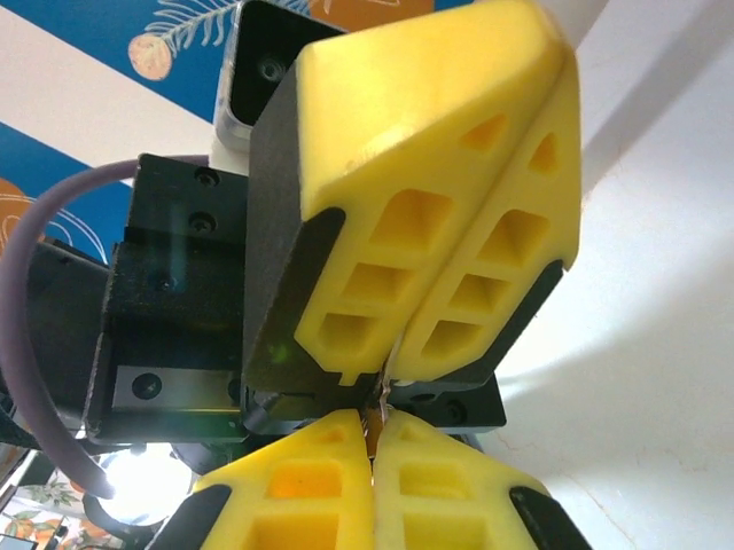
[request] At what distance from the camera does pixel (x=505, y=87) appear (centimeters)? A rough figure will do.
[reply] 6
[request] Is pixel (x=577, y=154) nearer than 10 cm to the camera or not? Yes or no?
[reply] Yes
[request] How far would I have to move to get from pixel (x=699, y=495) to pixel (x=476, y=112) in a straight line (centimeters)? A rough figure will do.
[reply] 26
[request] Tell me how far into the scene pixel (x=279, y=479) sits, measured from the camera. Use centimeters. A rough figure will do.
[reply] 7
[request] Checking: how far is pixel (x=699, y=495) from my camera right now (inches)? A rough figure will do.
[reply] 9
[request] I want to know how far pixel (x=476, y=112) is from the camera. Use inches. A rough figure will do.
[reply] 2
